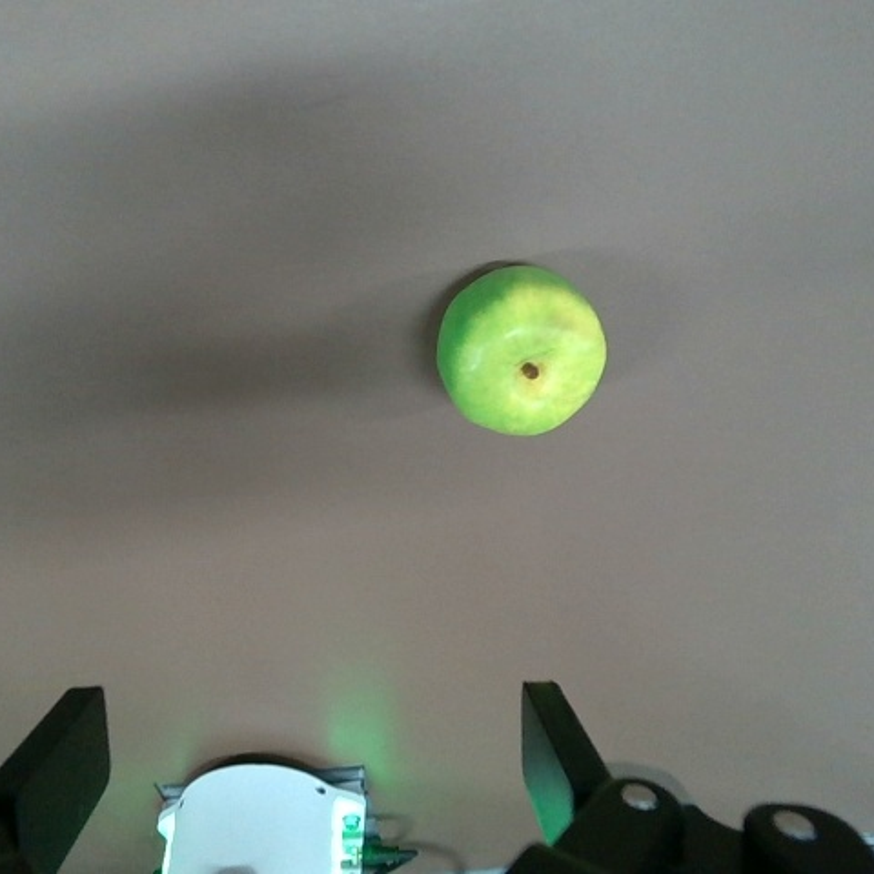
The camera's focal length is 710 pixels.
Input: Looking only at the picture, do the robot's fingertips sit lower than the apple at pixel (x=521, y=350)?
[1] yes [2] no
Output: 1
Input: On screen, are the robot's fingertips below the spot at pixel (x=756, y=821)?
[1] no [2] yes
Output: 1
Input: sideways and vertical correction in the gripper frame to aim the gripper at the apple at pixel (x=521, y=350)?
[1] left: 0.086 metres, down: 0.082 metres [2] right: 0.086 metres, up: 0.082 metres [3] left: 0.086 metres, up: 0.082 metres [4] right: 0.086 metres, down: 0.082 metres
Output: 2
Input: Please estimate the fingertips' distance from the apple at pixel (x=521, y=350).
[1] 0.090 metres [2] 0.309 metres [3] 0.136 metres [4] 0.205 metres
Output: 4
